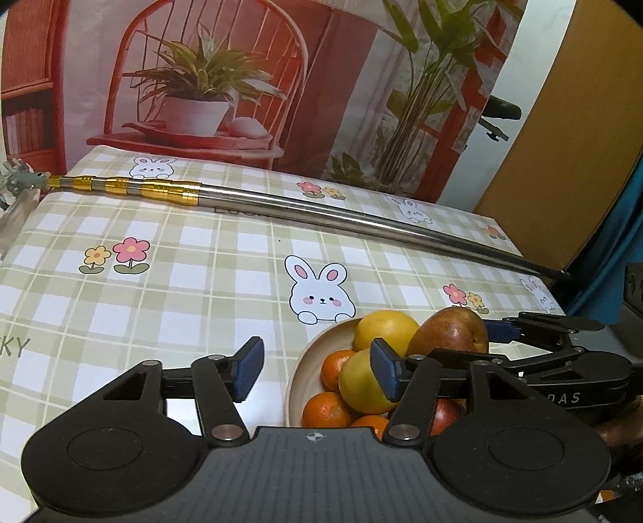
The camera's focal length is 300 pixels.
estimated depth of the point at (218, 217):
0.358m
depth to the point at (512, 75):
0.882m
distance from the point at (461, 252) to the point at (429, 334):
0.326m
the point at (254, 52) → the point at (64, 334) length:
0.577m
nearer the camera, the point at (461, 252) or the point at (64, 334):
the point at (64, 334)
